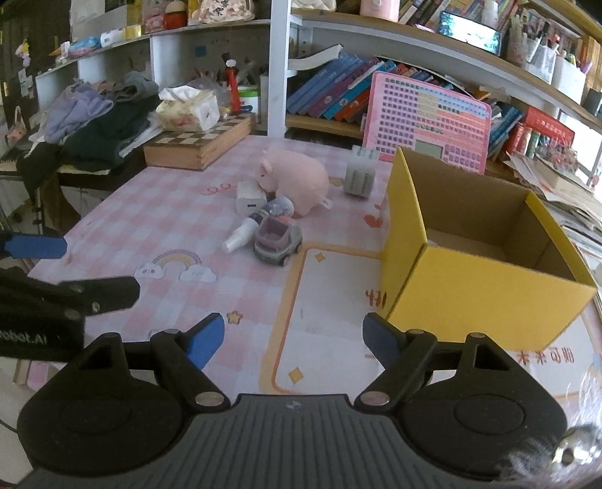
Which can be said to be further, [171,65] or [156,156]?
[171,65]

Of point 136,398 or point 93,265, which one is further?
point 93,265

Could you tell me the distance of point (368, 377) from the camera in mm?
229

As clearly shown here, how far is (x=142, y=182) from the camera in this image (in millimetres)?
470

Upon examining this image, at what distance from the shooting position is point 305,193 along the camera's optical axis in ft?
1.236

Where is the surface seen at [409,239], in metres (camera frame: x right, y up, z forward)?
(0.101, 0.009, 0.226)

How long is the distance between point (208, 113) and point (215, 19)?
0.836 feet

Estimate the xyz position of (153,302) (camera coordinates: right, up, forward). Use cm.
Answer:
(-14.8, -5.6, 27.4)

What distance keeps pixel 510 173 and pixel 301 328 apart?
0.723m

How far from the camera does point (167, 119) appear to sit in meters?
0.513

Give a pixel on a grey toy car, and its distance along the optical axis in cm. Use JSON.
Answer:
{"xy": [277, 242], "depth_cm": 30.6}

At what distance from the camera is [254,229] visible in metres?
0.337

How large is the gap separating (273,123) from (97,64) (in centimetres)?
84.5

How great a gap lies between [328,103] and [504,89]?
539 millimetres

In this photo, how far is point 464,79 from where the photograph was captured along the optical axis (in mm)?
597

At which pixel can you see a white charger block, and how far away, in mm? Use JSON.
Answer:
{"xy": [251, 198], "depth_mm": 392}

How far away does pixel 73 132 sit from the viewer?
510 millimetres

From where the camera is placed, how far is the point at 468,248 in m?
0.377

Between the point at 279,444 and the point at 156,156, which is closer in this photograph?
the point at 279,444
